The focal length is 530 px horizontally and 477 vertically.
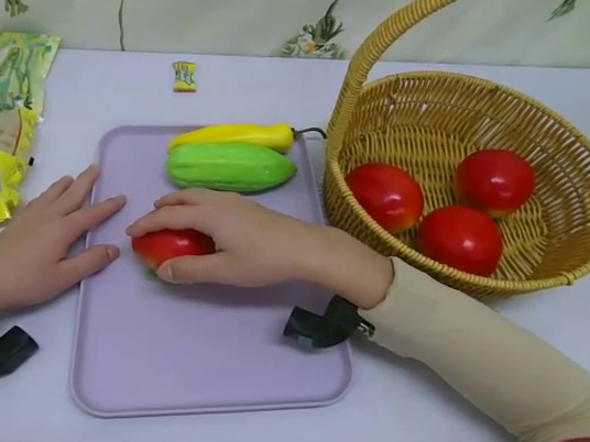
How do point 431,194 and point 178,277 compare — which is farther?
point 431,194

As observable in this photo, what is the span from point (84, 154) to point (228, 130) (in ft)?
0.489

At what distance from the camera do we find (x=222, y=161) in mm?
488

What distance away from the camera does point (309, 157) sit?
55.4cm

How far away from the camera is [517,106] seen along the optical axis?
0.557 metres

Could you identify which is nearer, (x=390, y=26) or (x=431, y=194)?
(x=390, y=26)

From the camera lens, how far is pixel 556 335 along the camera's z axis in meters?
0.526

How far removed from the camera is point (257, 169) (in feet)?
1.625

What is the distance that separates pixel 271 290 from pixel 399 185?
153 mm

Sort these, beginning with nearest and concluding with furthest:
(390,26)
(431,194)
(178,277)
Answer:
(390,26), (178,277), (431,194)

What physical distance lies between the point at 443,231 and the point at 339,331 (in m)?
0.139

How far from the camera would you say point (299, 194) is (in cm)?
53.1

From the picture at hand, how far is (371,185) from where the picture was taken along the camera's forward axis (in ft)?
1.602

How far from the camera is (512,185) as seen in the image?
0.517 meters

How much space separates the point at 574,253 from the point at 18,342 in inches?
18.00

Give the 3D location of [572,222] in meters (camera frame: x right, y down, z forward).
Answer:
(0.251, -0.001, 0.525)

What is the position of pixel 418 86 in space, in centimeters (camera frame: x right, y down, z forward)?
(12.8, -15.5, 55.6)

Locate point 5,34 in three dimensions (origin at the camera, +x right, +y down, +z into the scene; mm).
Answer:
(-328, -233, 547)

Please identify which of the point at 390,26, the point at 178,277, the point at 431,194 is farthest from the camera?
the point at 431,194

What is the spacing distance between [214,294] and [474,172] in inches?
10.65

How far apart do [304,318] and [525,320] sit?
221 mm

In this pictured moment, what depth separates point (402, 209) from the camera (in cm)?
48.0
